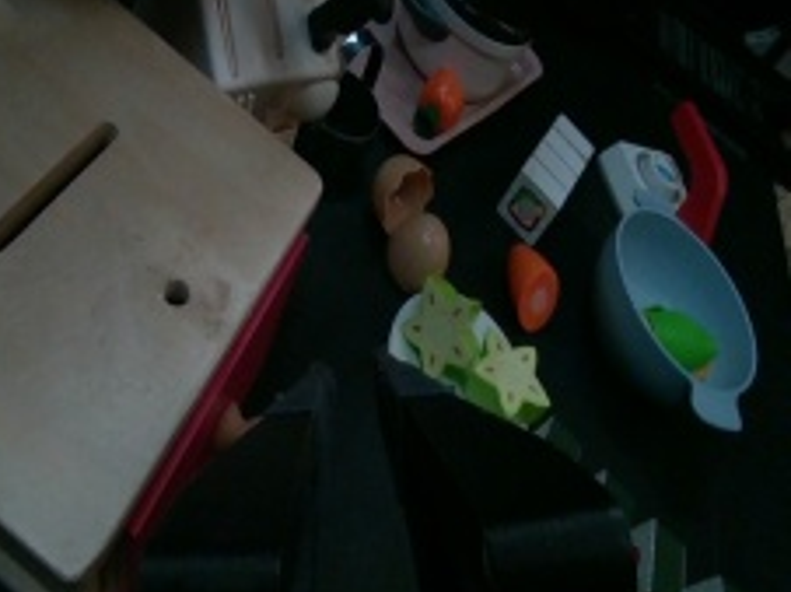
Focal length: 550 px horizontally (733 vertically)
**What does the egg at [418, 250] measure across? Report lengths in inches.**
2.0 inches

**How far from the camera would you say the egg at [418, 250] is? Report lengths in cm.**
45.8 centimetres

